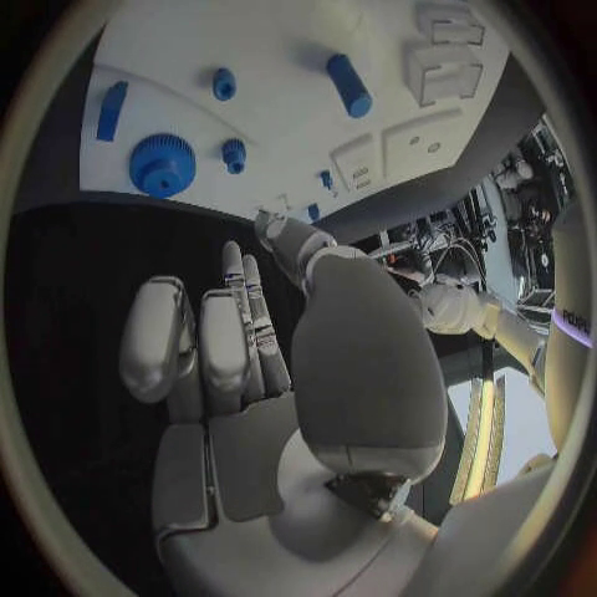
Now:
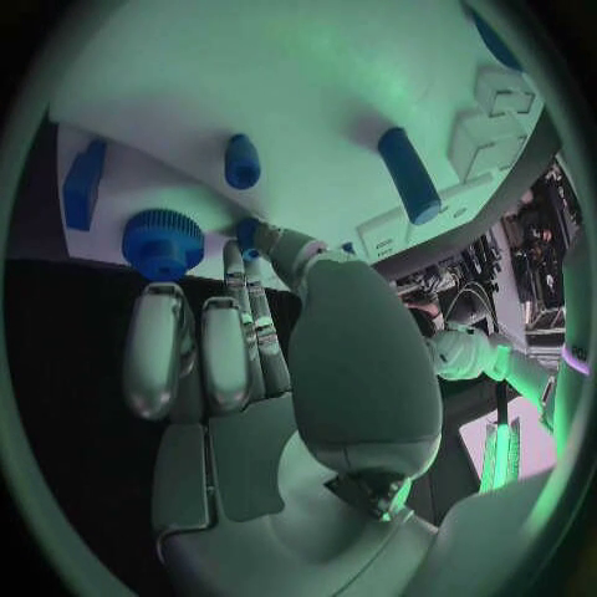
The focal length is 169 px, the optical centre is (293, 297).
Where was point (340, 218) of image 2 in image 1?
[311, 141]
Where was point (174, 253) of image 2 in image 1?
[172, 167]
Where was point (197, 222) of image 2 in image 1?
[190, 144]
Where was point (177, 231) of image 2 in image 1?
[175, 151]
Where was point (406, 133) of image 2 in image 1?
[349, 58]
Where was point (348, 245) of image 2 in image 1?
[326, 173]
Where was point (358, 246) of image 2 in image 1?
[335, 175]
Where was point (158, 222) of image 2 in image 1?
[160, 142]
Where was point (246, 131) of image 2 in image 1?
[227, 66]
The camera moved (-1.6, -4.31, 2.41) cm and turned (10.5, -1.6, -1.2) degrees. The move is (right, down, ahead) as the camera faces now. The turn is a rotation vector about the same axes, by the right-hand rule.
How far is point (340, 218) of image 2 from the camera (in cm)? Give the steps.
Same point in image 1: (311, 141)
Lens distortion: too large to triangulate
Depth by eye ≈ 14.0 cm
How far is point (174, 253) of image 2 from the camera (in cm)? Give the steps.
Same point in image 1: (172, 167)
Lens distortion: too large to triangulate
Depth by eye ≈ 9.1 cm
